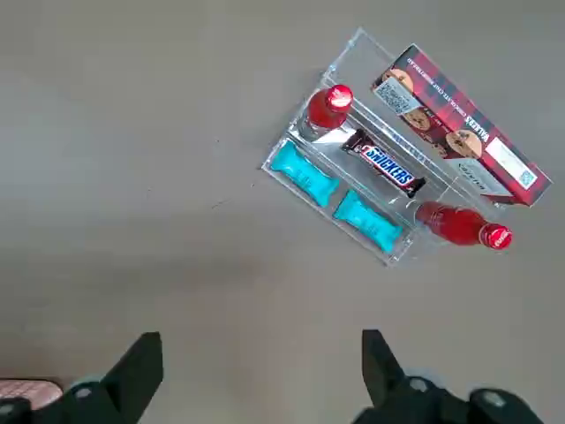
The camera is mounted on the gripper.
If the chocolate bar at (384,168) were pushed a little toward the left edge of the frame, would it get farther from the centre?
no
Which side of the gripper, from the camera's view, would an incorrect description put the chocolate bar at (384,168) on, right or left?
left
